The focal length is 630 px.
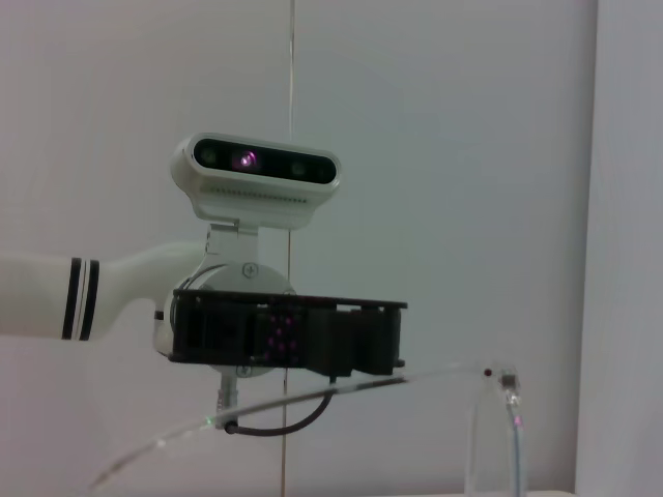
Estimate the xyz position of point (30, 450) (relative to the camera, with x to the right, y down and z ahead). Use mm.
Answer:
(-354, 231, 727)

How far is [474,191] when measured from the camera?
0.777m

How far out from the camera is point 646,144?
682 mm

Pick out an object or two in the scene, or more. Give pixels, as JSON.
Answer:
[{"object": "glasses", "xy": [282, 401]}]

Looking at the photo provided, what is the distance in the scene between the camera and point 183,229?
730 mm

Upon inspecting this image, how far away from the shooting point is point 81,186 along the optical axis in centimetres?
70.8

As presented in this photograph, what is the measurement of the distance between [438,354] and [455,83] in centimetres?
33.6

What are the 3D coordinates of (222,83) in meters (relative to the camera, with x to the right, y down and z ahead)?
(-0.132, -0.190, 0.718)

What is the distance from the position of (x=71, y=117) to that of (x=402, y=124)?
0.375 metres

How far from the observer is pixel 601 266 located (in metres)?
0.758

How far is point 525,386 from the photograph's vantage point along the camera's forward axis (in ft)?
2.679

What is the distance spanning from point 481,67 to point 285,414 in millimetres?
483

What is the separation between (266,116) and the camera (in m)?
0.729

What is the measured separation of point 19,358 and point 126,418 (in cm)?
13.8

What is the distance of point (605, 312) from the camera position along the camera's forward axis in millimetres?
750
